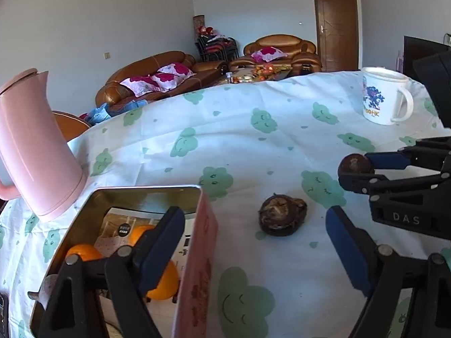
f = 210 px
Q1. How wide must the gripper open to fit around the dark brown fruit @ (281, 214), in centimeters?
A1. roughly 4.2 centimeters

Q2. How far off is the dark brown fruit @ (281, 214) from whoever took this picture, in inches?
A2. roughly 6.8 inches

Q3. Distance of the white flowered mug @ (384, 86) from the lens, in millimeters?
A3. roughly 295 millimeters

